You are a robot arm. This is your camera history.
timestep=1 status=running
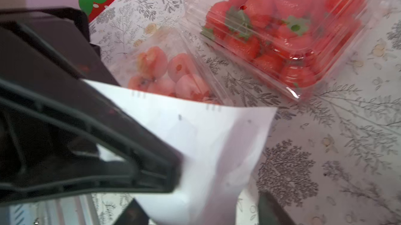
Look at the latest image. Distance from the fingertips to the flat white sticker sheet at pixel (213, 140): 4.8 cm.
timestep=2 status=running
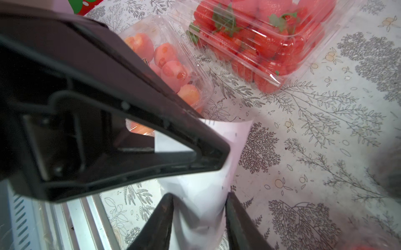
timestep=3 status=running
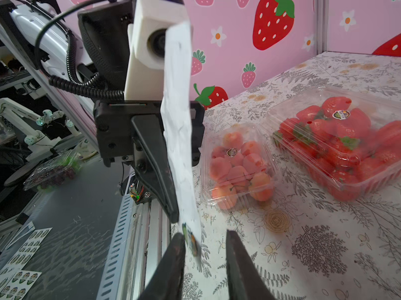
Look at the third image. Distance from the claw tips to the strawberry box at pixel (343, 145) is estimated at 26.0 cm.
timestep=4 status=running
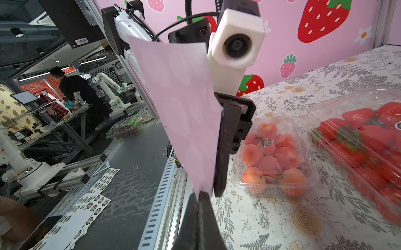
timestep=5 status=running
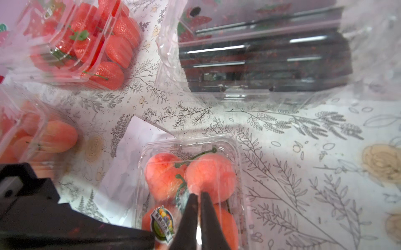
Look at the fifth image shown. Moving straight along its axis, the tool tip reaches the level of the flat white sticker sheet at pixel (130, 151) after 8.8 cm.
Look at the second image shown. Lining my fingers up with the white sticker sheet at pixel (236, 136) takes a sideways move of 2.0 cm right.
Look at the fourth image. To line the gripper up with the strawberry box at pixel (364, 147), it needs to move 26.1 cm right.
